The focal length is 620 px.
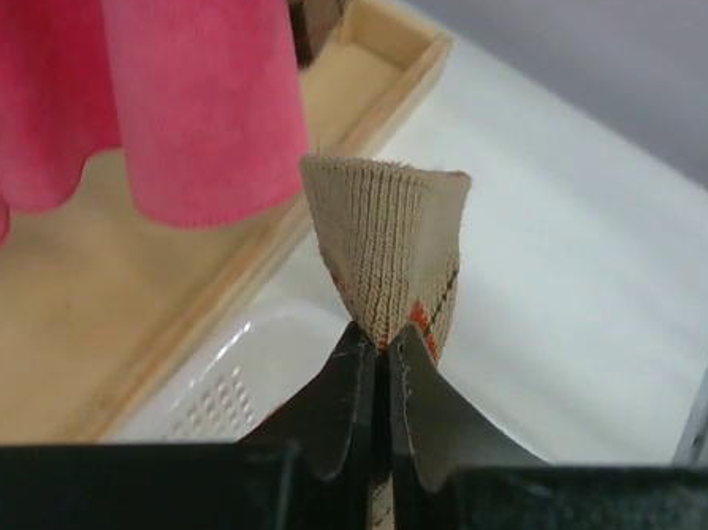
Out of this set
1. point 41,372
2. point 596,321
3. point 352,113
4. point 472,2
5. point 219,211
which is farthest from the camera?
point 472,2

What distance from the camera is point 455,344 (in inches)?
18.75

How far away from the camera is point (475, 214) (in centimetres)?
54.7

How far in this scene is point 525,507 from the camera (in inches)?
1.27

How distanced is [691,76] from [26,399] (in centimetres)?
65.2

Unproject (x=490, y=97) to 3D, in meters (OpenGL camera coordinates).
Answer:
(0.142, 0.175, -0.636)

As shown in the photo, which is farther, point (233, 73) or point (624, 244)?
point (624, 244)

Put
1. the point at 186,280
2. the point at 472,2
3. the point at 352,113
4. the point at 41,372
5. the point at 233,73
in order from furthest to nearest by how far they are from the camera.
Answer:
the point at 472,2 > the point at 352,113 > the point at 186,280 > the point at 41,372 > the point at 233,73

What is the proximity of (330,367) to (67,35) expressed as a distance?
262 mm

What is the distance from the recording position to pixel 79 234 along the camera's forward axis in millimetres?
461

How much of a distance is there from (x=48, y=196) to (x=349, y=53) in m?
0.375

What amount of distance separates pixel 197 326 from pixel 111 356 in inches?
2.75

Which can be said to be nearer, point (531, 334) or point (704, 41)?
point (531, 334)

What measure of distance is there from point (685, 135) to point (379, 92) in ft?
1.112

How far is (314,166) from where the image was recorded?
0.135m

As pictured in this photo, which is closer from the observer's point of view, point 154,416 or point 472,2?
point 154,416

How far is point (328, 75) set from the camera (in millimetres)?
598

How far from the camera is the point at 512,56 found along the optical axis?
712 mm

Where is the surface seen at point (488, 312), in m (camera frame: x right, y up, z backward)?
(0.109, -0.038, -0.497)

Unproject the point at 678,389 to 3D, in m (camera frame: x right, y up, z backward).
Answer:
(0.264, -0.102, -0.490)

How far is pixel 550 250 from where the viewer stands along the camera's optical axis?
0.542 m

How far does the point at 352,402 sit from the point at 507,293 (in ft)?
1.427

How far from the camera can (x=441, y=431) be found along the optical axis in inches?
3.24
